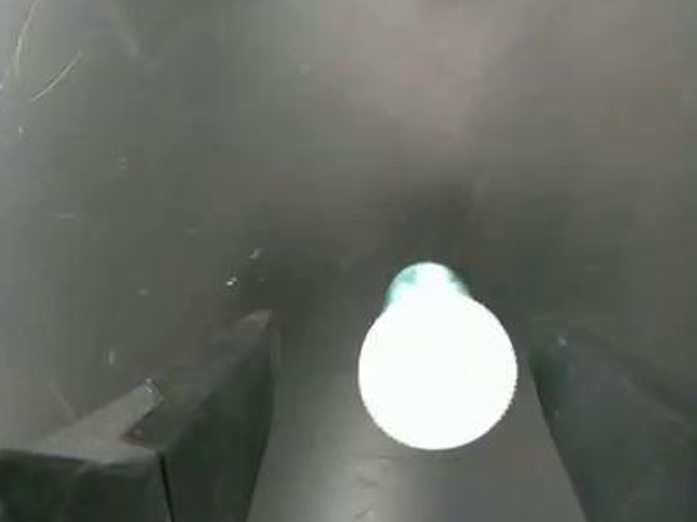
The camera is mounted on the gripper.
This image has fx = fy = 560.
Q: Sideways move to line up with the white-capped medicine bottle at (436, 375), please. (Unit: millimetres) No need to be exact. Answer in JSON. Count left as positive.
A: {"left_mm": -3}
